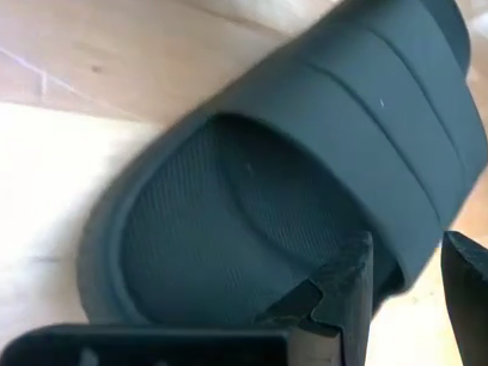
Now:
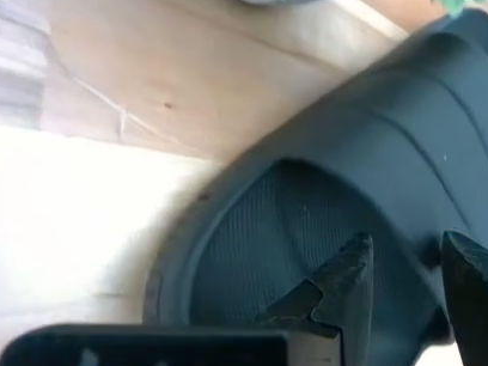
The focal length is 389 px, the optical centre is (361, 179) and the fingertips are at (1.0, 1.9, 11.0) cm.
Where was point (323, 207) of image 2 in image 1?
[266, 163]
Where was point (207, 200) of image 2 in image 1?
[143, 161]
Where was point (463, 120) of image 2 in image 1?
[403, 71]
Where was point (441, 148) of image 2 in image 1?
[378, 95]
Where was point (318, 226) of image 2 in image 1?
[264, 184]
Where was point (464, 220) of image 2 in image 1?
[412, 170]
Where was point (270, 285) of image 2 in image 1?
[216, 242]
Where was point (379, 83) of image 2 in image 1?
[315, 35]
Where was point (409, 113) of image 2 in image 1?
[344, 62]
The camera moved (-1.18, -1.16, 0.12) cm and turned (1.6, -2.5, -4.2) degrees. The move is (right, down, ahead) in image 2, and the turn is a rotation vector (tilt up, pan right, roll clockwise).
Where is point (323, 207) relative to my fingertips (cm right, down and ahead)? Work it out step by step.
Same point in image 1: (266, 163)
Lens distortion: small
Without the rotation = (266, 163) rotated by (-1.6, 2.5, 4.2) degrees = (285, 168)
Parallax in y = 168 - 207 = -39 px
Pixels from centre = 168 - 179 = -11 px
Depth = (focal length * move down - pixels from centre * move ahead) / parallax = (389 * (-1.16) - (-11) * 0.12) / (-39) = (-451.24 - (-1.32)) / (-39) = -449.92 / (-39) = 11.5 cm
Right of the camera = (x - centre x) * depth / focal length = (323 - 361) * 11.5 / 389 = -1.1 cm
Down from the camera = (y - centre y) * depth / focal length = (207 - 179) * 11.5 / 389 = 0.8 cm
From the fingertips = (right, down, depth) - fingertips = (-1.1, 0.8, 11.5) - (1.0, 1.9, 11.0) = (-2.1, -1.1, 0.5) cm
Would the fingertips close on that exact spot? maybe
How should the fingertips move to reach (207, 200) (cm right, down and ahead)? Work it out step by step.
Same point in image 1: (143, 161)
Lens distortion: small
Without the rotation = (143, 161) rotated by (-1.6, 2.5, 4.2) degrees = (167, 157)
Parallax in y = 157 - 200 = -43 px
Pixels from centre = 157 - 179 = -22 px
Depth = (focal length * move down - pixels from centre * move ahead) / parallax = (389 * (-1.16) - (-22) * 0.12) / (-43) = (-451.24 - (-2.64)) / (-43) = -448.6 / (-43) = 10.4 cm
Right of the camera = (x - centre x) * depth / focal length = (207 - 361) * 10.4 / 389 = -4.1 cm
Down from the camera = (y - centre y) * depth / focal length = (200 - 179) * 10.4 / 389 = 0.6 cm
From the fingertips = (right, down, depth) - fingertips = (-4.1, 0.6, 10.4) - (1.0, 1.9, 11.0) = (-5.1, -1.3, -0.6) cm
Would the fingertips close on that exact spot? no
